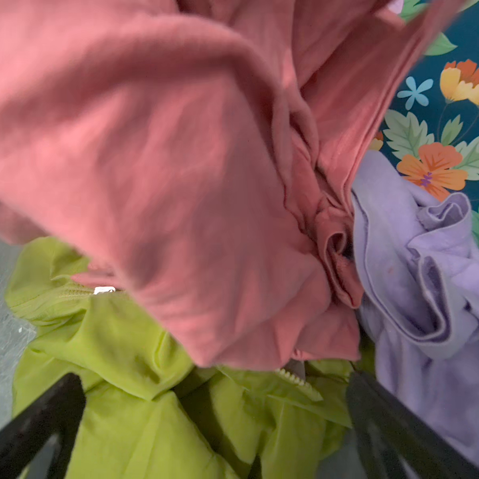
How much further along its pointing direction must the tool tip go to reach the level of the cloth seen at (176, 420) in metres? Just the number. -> 0.046
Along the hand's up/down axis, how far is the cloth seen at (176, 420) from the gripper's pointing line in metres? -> 0.099 down
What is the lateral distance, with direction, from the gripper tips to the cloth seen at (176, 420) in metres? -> 0.024 left
